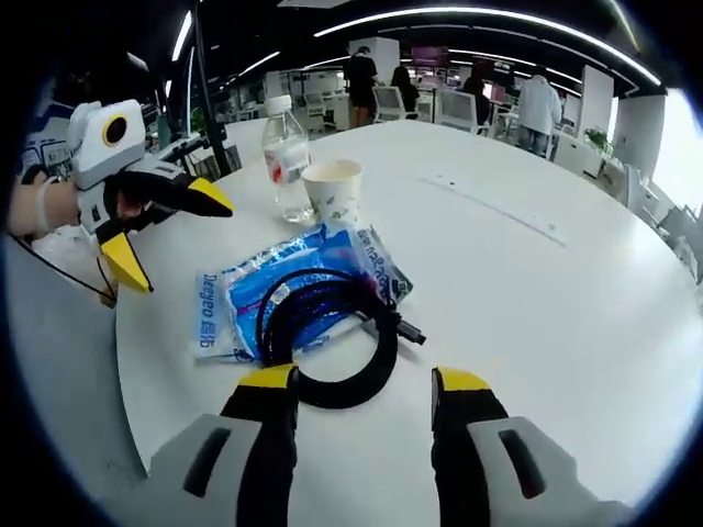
Roughly how far is point (397, 224) from point (438, 287) in the actual scene in cm?
Answer: Straight line: 11.3 cm.
Estimate the distance from the camera to point (438, 287). Use cm.
Answer: The depth is 22.1 cm.
Is it point (232, 107) or point (549, 303) that's closer to the camera?
Answer: Point (549, 303) is in front.
Distance of point (281, 119) from the lens in cm?
Answer: About 22.6 cm from the camera.
what is distance of point (397, 224) to the camera
Use cm.
Answer: 29.9 cm, roughly.
Checking: how far is point (529, 170) from my camera right now in cm?
Answer: Point (529, 170) sits about 47.5 cm away.
